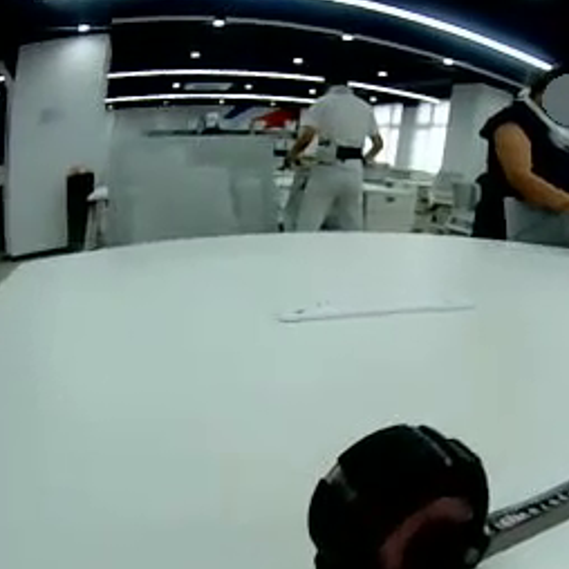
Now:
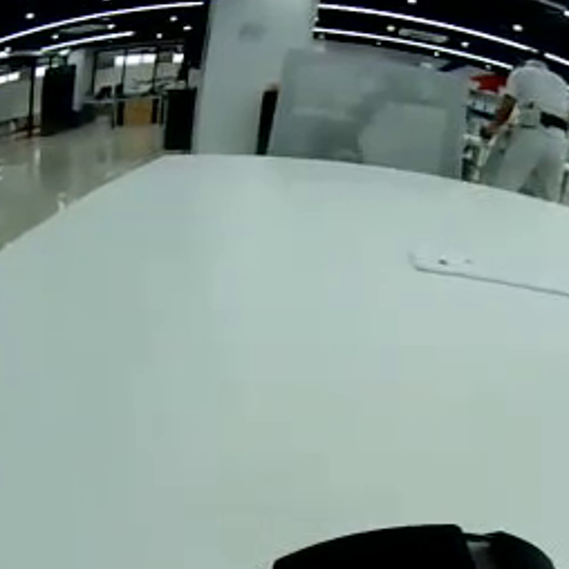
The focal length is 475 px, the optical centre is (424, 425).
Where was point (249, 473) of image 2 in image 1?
[249, 479]
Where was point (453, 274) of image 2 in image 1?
[312, 319]
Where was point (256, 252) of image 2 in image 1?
[157, 337]
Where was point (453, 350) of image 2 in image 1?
[336, 374]
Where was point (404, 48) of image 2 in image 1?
[191, 102]
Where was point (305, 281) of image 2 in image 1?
[208, 351]
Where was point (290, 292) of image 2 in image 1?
[202, 362]
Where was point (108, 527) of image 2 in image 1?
[176, 537]
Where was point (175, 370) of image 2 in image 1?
[157, 434]
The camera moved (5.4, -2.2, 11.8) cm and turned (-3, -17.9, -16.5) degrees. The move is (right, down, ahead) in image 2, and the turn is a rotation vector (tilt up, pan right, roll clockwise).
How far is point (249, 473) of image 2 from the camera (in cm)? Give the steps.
In image 1: (249, 479)
Lens distortion: too large to triangulate
Depth ~ 19.7 cm
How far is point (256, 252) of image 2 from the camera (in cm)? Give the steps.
In image 1: (157, 337)
Lens distortion: too large to triangulate
Depth ~ 39.7 cm
